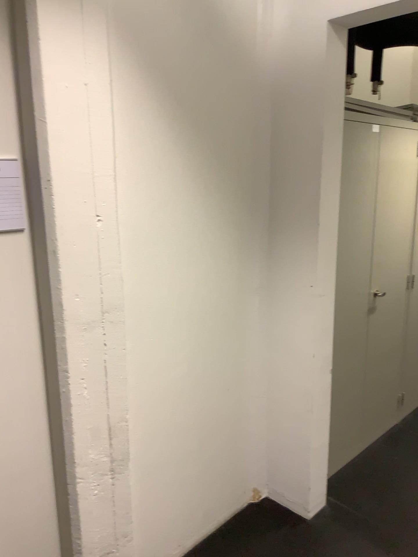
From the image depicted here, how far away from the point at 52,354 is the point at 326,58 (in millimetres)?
1510

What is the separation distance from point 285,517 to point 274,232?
1.37 metres

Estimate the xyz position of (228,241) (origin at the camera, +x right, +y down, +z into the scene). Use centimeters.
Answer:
(9, -13, 200)

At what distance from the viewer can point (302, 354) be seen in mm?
2117

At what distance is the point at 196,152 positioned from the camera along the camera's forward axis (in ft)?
5.88

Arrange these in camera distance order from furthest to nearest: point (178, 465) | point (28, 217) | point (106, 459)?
point (178, 465)
point (106, 459)
point (28, 217)

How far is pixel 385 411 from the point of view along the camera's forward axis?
2.99m

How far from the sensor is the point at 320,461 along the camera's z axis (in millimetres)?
2219

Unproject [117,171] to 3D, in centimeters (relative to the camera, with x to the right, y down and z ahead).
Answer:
(-30, -33, 154)

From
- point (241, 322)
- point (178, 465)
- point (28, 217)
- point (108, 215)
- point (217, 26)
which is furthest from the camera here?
point (241, 322)

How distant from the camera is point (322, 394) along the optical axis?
84.1 inches

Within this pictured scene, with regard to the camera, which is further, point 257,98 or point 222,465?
point 222,465

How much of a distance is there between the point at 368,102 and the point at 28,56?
174 cm

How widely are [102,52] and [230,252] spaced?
94 centimetres

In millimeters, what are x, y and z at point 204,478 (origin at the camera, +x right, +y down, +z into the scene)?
(-16, 940, 2109)

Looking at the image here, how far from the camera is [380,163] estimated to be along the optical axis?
2506mm

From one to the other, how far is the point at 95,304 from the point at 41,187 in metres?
0.42

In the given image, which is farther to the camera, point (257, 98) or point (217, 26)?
point (257, 98)

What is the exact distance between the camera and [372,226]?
8.20 ft

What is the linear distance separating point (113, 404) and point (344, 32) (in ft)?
5.57

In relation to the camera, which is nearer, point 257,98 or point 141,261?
point 141,261

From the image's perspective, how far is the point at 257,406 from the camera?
228 centimetres

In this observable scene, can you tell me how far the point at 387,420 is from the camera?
9.94 ft
